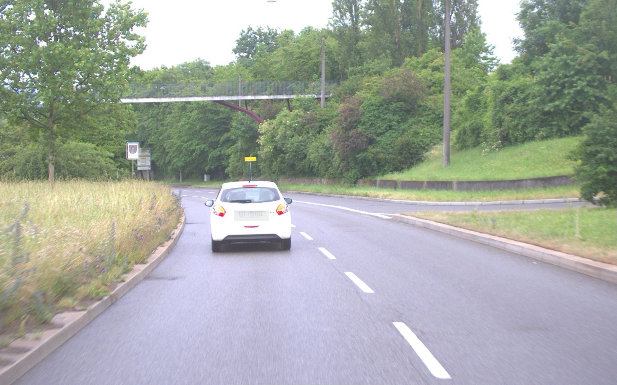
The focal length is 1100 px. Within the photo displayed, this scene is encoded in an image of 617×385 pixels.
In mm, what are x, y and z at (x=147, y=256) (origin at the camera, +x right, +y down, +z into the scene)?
(-2681, 1133, 18533)

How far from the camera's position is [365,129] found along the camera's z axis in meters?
66.9

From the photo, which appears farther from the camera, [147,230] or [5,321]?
[147,230]

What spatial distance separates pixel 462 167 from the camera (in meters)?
54.9

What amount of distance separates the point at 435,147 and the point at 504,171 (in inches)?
649

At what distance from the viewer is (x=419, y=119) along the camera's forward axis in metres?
66.5

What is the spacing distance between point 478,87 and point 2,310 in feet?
211

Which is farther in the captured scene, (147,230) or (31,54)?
(31,54)

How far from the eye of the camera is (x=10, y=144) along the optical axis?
7496 cm

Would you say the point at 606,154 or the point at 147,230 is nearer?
the point at 147,230

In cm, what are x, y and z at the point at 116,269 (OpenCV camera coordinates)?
(-255, 107, 1478)

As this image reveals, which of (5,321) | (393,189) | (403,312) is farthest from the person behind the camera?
(393,189)

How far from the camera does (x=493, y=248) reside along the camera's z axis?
21.3 metres

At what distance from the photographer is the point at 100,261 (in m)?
14.1

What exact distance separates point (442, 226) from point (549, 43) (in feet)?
102

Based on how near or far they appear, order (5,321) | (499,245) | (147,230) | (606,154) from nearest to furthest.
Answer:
(5,321), (147,230), (499,245), (606,154)

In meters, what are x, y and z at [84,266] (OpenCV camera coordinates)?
(-2.78, 0.97, 13.83)

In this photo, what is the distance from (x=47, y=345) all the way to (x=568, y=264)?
33.4 ft

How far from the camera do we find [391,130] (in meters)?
67.2

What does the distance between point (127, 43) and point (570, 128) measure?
22325 millimetres

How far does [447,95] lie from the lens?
224 feet

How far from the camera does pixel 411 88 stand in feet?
225

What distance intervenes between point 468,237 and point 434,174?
1236 inches
